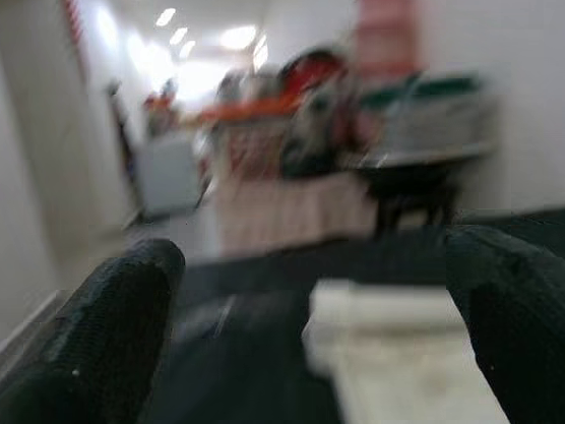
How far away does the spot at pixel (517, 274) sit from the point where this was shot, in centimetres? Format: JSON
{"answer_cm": 7.3}

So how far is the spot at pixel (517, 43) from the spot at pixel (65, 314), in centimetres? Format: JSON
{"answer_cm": 112.1}

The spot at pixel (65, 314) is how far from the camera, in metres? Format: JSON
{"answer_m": 0.066}

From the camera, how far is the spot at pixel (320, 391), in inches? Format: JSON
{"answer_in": 14.9}

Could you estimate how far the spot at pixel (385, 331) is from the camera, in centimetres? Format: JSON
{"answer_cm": 36.5}

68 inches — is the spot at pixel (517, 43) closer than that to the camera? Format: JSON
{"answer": true}

